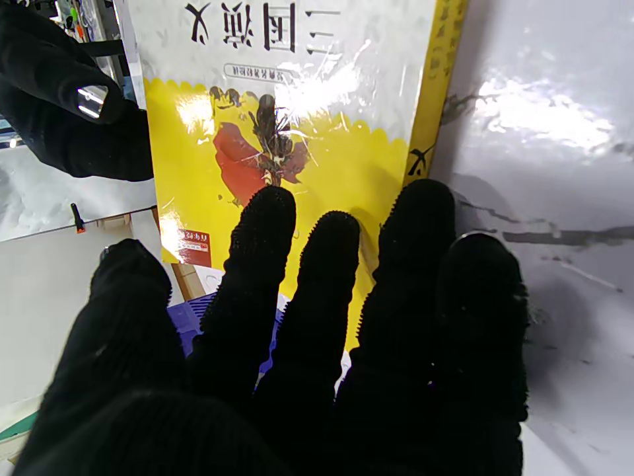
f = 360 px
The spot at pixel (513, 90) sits 3.3 inches from the camera.
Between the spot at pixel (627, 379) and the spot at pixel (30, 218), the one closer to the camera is the spot at pixel (627, 379).
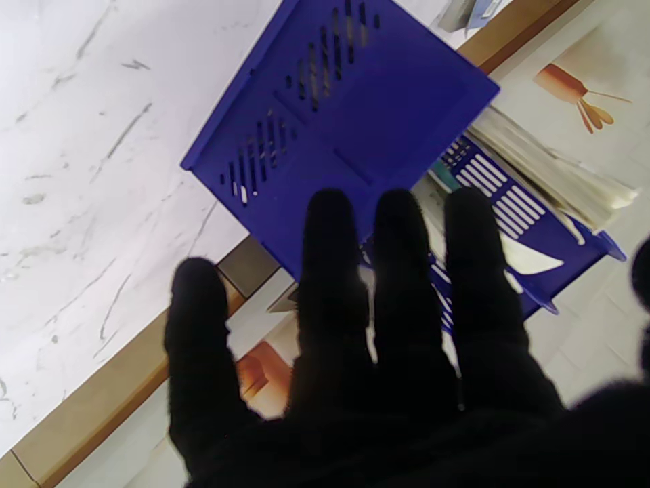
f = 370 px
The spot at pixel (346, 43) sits 8.0 inches from the camera.
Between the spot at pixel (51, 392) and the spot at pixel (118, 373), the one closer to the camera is the spot at pixel (51, 392).
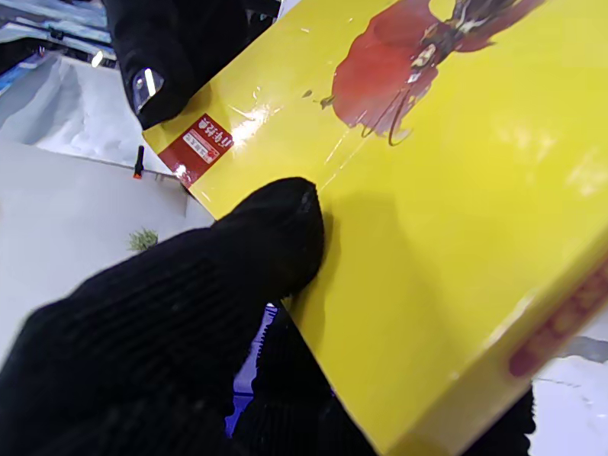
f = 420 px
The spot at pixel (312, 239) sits 4.0 inches from the camera.
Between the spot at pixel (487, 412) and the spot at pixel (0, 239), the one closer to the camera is the spot at pixel (487, 412).
